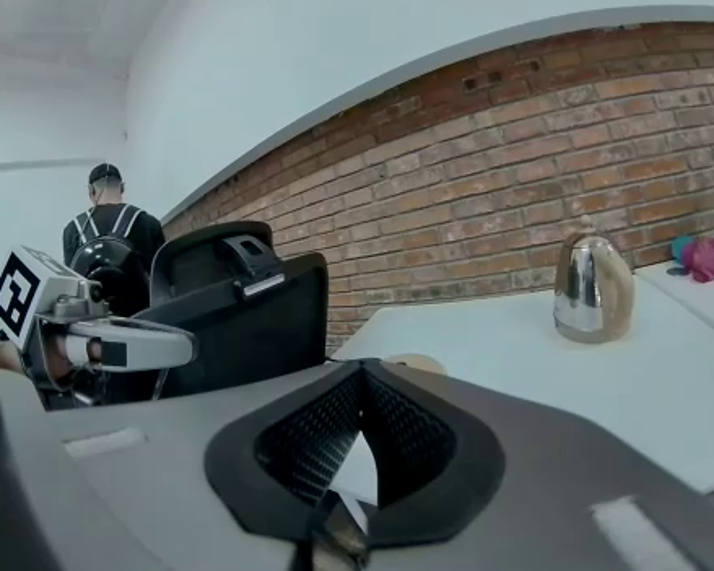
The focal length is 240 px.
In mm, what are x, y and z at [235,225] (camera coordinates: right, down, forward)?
(-256, -119, 477)

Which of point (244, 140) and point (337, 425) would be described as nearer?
point (337, 425)

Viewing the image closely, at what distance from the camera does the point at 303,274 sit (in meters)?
0.597

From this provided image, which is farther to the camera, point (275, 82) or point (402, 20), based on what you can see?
point (275, 82)

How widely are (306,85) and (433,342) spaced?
83.9 centimetres

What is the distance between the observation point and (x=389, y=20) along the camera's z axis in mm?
437

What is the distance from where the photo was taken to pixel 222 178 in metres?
1.018

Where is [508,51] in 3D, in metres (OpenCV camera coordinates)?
(0.431, -0.640, 0.430)

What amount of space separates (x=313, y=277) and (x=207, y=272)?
262mm

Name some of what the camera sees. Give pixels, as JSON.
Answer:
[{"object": "tan handle", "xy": [618, 296]}]

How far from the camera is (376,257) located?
2.773ft

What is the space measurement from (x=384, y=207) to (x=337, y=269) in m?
0.305

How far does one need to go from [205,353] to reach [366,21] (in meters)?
0.924

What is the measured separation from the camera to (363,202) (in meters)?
0.805

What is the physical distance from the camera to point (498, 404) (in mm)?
66

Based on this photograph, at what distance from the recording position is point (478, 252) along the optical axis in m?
0.676

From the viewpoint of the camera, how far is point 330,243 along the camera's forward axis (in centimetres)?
92.1
